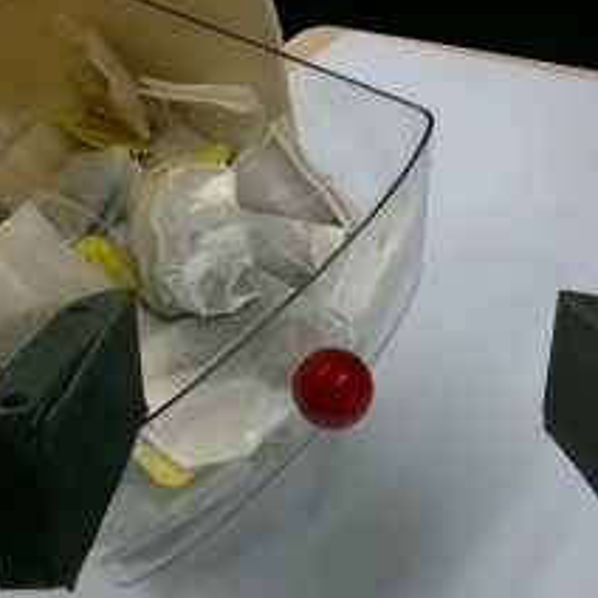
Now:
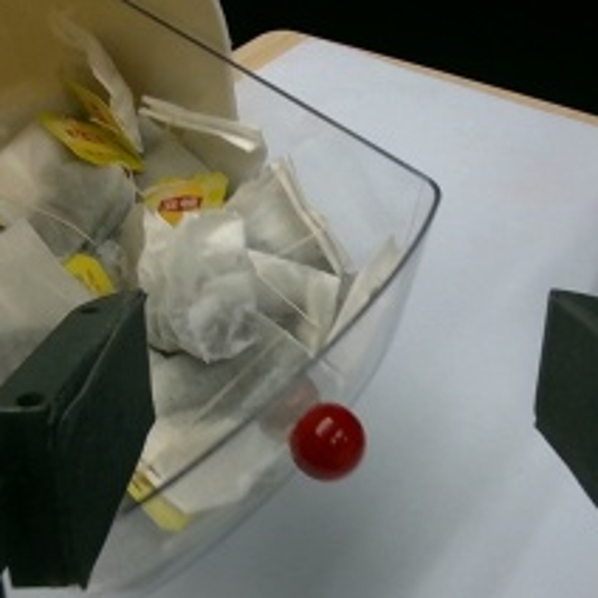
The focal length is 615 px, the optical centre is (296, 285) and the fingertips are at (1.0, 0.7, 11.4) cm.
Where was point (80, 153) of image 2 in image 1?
[84, 140]
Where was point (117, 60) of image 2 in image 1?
[120, 51]
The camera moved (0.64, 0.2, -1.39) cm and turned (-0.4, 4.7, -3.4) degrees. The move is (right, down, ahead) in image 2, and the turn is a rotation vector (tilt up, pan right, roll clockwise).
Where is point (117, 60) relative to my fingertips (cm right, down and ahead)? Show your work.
Match in image 1: (120, 51)
Lens distortion: too large to triangulate
Estimated depth ≈ 21.0 cm
Right of the camera = (x − centre x) × depth / focal length = (117 − 296) × 21.0 / 615 = -6.1 cm
Down from the camera = (y − centre y) × depth / focal length = (60 − 285) × 21.0 / 615 = -7.7 cm
From the fingertips = (right, down, depth) − fingertips = (-6.1, -7.7, 21.0) − (1.0, 0.7, 11.4) = (-7.1, -8.4, 9.6) cm
Between the fingers? no
